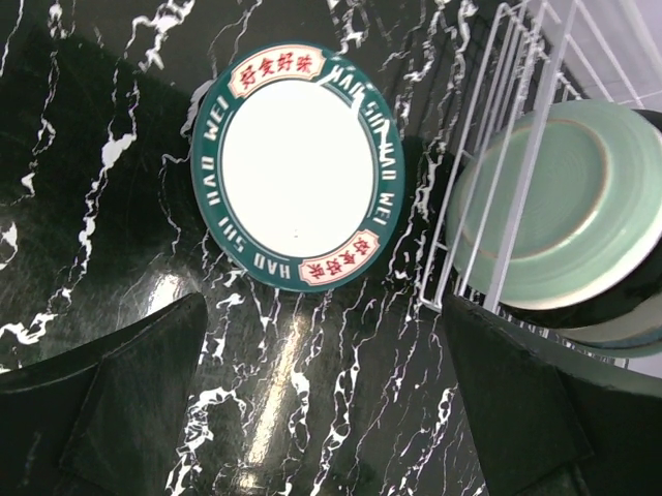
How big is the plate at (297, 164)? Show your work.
Actual span: about 19.5 cm
Opposite edges: (297, 43), (297, 290)
Span in pixels = 290 - 43 = 247 px
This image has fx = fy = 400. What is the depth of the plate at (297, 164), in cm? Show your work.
Depth = focal length * actual span / span in pixels = 400 * 19.5 / 247 = 31.6 cm
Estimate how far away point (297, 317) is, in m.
0.358
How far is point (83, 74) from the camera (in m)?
0.252
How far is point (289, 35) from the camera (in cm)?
33.3
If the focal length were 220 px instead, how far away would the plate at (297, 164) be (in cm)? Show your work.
Depth = focal length * actual span / span in pixels = 220 * 19.5 / 247 = 17.4 cm
